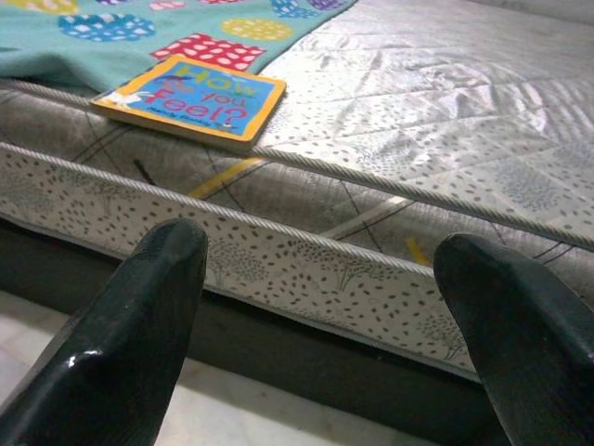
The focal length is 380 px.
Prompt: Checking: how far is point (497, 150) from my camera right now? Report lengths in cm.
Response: 48.2

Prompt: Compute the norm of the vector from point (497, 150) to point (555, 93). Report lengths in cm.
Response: 34.7

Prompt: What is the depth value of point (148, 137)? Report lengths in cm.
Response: 41.8

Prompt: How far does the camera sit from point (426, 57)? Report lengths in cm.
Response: 76.2

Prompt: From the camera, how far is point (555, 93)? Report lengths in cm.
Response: 70.1

